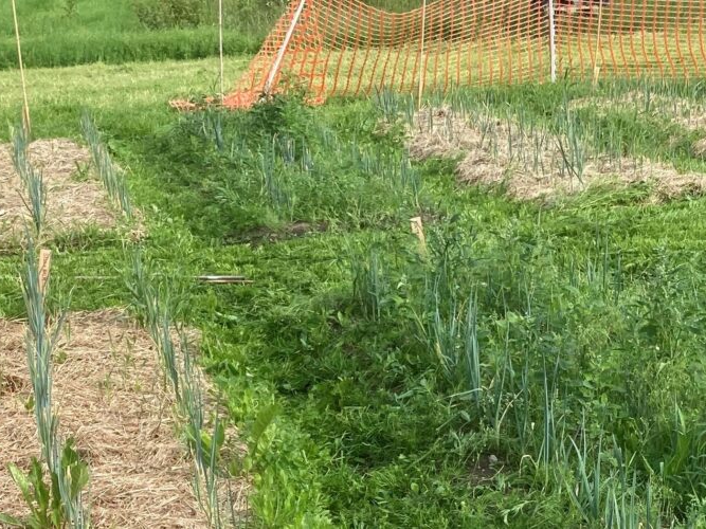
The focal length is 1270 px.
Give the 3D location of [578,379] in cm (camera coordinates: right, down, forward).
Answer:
(68, 35, 382)

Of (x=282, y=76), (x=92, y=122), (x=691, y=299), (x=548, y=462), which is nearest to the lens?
(x=548, y=462)

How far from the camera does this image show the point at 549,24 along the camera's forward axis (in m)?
11.3

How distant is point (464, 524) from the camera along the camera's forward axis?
3.42 metres

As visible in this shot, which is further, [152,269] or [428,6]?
[428,6]

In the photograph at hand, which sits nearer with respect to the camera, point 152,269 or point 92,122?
point 152,269

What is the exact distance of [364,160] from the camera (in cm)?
697

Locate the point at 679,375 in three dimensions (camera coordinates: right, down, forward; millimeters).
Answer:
(969, 330, 3710)

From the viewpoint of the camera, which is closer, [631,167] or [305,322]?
[305,322]

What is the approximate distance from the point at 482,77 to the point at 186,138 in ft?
13.1

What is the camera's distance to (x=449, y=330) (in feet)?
13.7

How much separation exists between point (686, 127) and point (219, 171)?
3193 millimetres

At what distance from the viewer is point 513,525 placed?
331cm

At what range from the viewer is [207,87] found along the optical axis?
1181 centimetres

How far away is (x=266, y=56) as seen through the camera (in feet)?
39.9

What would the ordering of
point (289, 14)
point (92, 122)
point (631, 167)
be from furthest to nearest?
1. point (289, 14)
2. point (92, 122)
3. point (631, 167)

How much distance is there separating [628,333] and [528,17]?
30.2ft

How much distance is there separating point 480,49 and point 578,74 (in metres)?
1.30

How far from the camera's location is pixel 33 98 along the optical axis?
11283 mm

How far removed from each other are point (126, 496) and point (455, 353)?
1.13 meters

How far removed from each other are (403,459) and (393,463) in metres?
0.04

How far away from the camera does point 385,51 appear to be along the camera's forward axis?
48.4ft

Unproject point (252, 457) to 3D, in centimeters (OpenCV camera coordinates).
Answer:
(-28, 55, 365)
